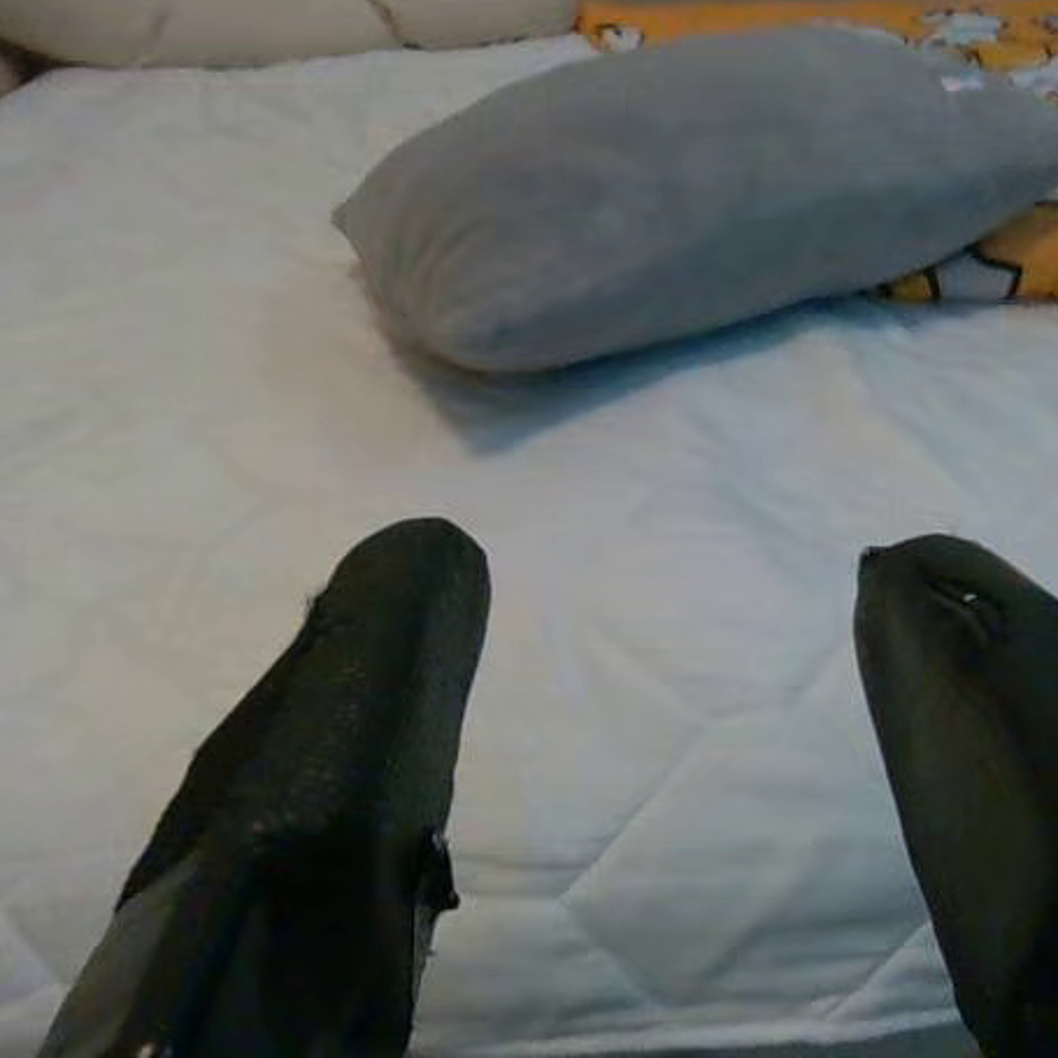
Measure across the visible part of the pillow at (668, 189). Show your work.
Actual size ~ 39.6 cm
Edges: (365, 265), (1037, 99)
Size in pixels = sqrt((1037 - 365)**2 + (265 - 99)**2) = 692 px
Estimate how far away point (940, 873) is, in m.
0.08
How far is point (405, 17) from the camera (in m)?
1.16
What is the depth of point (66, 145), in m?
0.90
